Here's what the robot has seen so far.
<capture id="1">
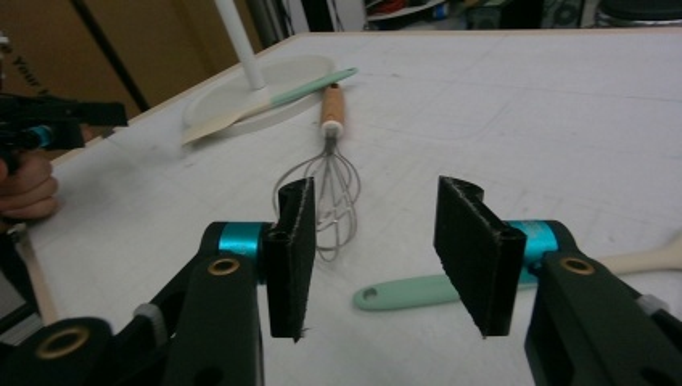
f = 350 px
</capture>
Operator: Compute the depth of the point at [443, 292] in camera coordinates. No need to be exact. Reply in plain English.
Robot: It's 17 cm away.
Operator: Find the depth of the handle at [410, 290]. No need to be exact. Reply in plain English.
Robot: 17 cm, roughly.
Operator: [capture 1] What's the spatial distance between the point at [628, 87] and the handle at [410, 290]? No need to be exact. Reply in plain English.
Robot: Somewhere around 25 cm.
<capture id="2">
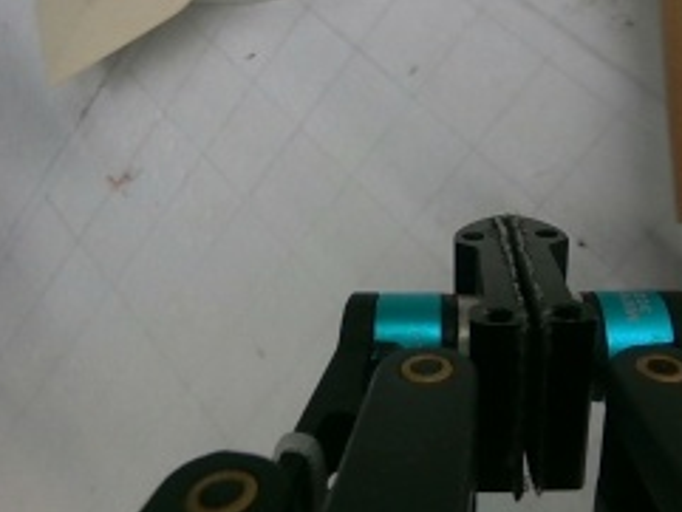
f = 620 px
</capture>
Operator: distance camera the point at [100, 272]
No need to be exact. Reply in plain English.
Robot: Depth: 19 cm.
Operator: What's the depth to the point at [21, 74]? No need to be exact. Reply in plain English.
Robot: 21 cm or so.
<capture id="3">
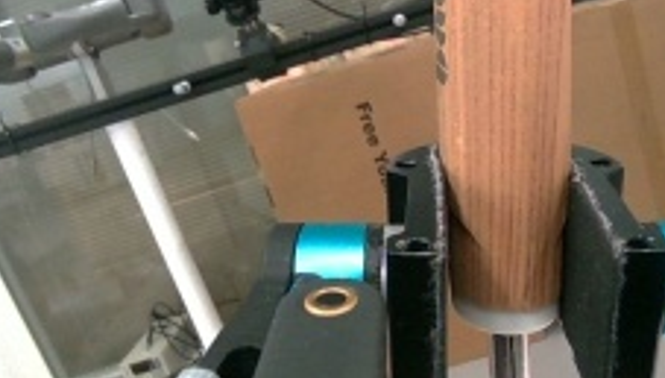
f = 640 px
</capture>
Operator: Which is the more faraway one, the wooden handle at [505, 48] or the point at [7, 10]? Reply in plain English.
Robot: I'd go with the point at [7, 10].
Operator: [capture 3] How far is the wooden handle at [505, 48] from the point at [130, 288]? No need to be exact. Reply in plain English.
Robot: Approximately 274 cm.
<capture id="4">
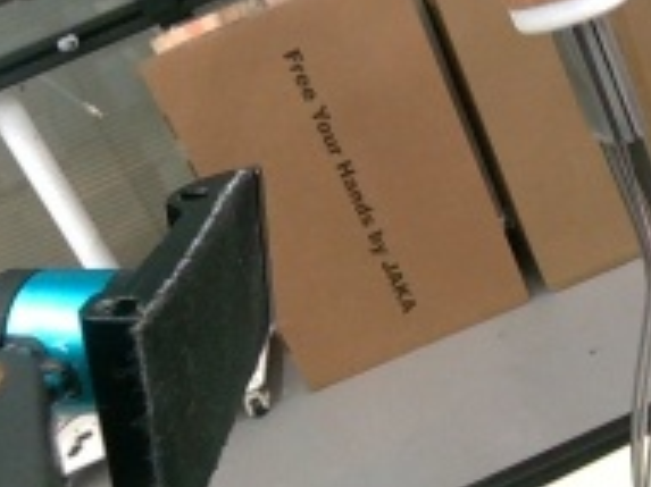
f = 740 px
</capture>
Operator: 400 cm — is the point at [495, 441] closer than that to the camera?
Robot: Yes
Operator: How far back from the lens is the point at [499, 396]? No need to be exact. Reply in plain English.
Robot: It's roughly 167 cm from the lens.
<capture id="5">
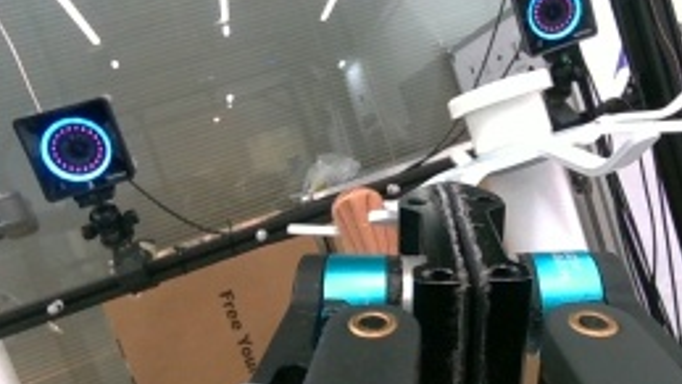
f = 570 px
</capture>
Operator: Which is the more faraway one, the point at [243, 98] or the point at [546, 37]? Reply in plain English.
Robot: The farther one is the point at [243, 98].
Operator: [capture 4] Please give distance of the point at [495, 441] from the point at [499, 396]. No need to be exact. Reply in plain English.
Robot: ~14 cm
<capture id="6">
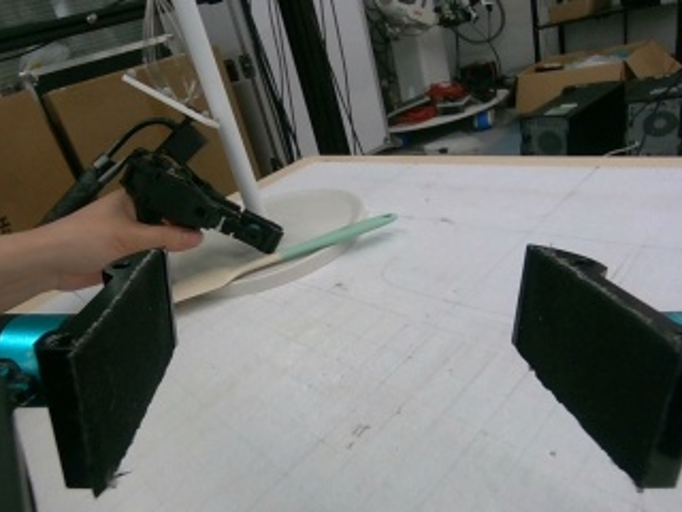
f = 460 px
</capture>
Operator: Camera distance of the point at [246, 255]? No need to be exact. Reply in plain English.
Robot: The point at [246, 255] sits about 43 cm away.
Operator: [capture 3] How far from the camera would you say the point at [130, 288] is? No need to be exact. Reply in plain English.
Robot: 268 cm, roughly.
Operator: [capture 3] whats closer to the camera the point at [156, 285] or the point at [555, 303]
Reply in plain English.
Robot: The point at [555, 303].
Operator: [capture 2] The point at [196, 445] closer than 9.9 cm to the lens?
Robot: No
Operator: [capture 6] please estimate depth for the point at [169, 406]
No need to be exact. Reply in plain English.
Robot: That's 28 cm.
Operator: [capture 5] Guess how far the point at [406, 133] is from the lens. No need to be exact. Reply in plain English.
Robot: It's 269 cm away.
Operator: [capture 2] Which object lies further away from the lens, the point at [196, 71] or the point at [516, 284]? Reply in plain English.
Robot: That's the point at [196, 71].
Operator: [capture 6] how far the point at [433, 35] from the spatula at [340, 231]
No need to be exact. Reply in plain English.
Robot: Around 304 cm, point to point.
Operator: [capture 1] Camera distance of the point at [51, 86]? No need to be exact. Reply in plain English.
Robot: 153 cm or so.
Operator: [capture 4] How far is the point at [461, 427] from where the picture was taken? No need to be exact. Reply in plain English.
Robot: Approximately 165 cm.
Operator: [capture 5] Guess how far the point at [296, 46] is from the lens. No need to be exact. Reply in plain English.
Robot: The camera is 262 cm from the point at [296, 46].
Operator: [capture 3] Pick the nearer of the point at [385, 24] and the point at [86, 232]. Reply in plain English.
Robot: That's the point at [385, 24].
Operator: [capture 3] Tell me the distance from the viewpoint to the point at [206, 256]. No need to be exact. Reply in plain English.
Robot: The camera is 261 cm from the point at [206, 256].
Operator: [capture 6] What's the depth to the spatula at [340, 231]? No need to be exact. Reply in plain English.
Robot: It's about 40 cm away.
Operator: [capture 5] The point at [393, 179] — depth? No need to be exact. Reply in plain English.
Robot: About 105 cm.
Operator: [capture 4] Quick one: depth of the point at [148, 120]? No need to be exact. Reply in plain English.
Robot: 243 cm, roughly.
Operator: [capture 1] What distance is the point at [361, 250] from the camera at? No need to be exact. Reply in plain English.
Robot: Roughly 21 cm.
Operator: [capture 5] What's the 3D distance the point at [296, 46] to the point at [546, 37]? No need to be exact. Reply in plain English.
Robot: roughly 173 cm
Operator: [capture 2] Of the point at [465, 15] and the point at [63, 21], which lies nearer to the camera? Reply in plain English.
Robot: It looks like the point at [465, 15] is nearer.
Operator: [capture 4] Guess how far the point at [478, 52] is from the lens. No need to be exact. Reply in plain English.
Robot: Roughly 167 cm.
